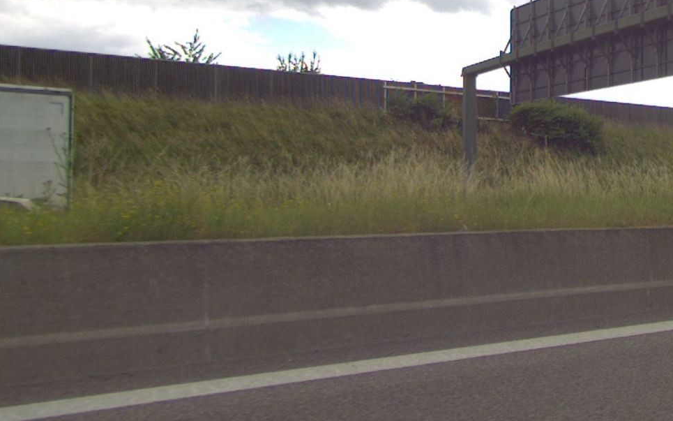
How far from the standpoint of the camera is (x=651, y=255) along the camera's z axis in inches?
299

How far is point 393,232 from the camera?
642 centimetres

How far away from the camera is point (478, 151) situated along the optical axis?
38.0m

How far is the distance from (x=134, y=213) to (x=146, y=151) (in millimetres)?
12758

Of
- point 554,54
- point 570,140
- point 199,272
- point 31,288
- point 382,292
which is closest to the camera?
point 31,288

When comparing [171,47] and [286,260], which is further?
[171,47]

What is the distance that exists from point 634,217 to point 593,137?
37.9 meters

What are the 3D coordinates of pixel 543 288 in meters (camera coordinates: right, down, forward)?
(2.13, 0.78, 6.91)

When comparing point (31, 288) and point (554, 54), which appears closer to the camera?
point (31, 288)

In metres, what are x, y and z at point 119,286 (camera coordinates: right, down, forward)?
(-1.60, 0.54, 5.51)

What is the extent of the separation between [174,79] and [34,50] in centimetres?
631

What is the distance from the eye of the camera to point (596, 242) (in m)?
7.30

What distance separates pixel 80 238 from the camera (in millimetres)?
5489

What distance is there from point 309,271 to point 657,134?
4741 cm

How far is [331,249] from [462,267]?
53.2 inches

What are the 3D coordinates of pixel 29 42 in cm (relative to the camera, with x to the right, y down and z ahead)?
(-1433, -770, 3465)

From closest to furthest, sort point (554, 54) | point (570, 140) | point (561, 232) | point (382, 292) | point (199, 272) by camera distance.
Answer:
point (199, 272), point (382, 292), point (561, 232), point (554, 54), point (570, 140)

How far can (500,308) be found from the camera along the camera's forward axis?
671 cm

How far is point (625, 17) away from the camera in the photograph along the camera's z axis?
74.9 ft

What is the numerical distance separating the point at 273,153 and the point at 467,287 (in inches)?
1080

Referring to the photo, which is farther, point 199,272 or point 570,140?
point 570,140

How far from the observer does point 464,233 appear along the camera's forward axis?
6677 mm

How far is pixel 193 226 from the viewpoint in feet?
20.2
